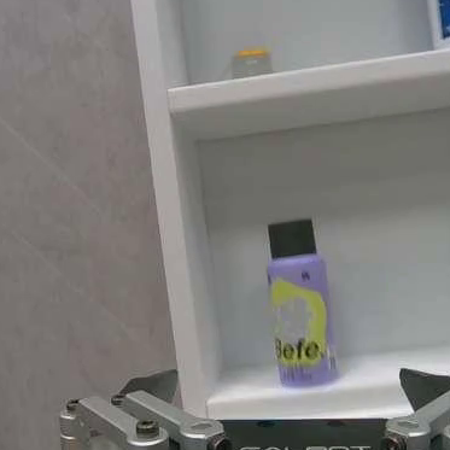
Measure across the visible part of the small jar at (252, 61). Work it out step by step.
True size ≈ 3.4 cm
Edge pixels: (230, 65), (271, 59)
Size in pixels = sqrt((271 - 230)^2 + (65 - 59)^2) = 41 px
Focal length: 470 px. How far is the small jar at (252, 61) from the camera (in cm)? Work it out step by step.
Distance from the camera = focal length * true size / size in pixels = 470 * 3.4 / 41 = 39.0 cm
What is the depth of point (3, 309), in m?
0.454
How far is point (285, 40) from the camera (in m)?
0.415
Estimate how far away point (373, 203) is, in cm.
41.8
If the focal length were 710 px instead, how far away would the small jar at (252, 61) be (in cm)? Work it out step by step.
Distance from the camera = focal length * true size / size in pixels = 710 * 3.4 / 41 = 58.9 cm
